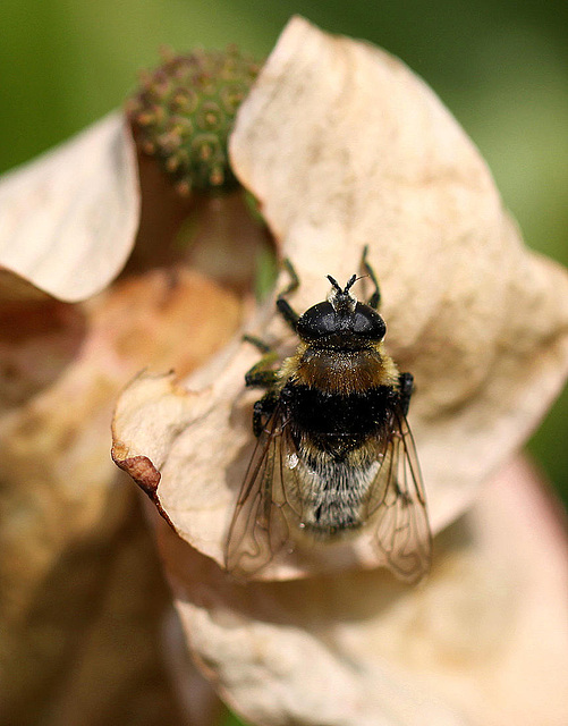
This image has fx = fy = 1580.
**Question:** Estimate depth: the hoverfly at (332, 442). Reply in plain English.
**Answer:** Roughly 82 mm.

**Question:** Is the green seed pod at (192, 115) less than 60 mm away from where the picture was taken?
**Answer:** no

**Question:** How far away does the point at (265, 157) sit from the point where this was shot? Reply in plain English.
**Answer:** Its depth is about 83 mm.

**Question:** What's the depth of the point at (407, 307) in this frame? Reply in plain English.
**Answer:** 85 mm or so.

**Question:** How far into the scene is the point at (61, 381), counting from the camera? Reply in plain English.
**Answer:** 87 mm, roughly.

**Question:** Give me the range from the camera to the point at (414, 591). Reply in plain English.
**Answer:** 95 mm or so.

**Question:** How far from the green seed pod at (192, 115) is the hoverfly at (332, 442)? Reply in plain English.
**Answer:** Straight line: 20 mm.

